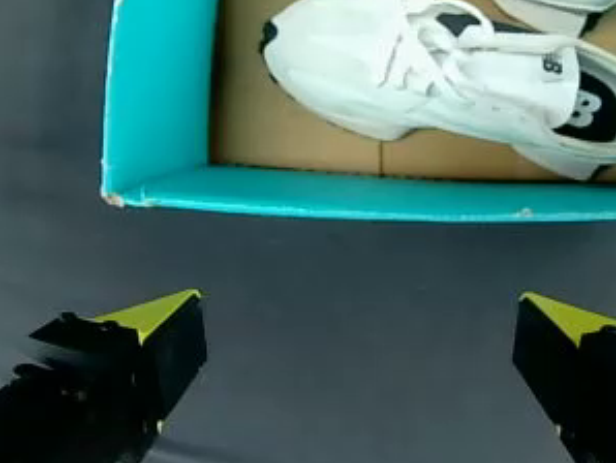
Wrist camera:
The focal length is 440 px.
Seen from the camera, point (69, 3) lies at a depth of 0.34 m.
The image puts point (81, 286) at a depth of 0.40 m.
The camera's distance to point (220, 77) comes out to 0.33 m.
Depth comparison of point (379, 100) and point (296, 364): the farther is point (296, 364).
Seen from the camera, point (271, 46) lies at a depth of 0.27 m.
